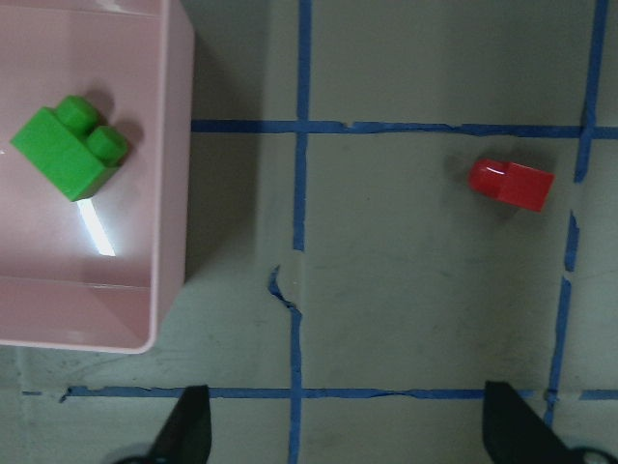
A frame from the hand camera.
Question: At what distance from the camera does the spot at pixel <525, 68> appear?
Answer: 36.2 cm from the camera.

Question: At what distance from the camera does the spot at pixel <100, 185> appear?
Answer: 36.5 cm from the camera.

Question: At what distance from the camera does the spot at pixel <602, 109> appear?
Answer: 36.9 cm from the camera.

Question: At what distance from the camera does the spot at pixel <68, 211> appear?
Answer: 37.8 cm from the camera.

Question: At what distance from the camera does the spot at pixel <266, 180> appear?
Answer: 37.6 cm from the camera.

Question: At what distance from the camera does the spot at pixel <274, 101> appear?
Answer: 36.4 cm from the camera.

